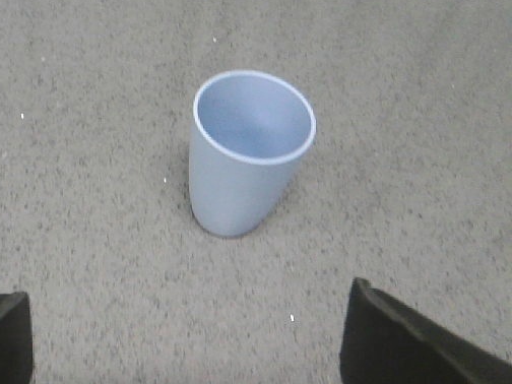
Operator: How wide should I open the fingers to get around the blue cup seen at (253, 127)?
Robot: Probably around 6.8cm.
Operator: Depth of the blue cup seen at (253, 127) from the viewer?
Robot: The blue cup seen at (253, 127) sits about 36.2cm away.
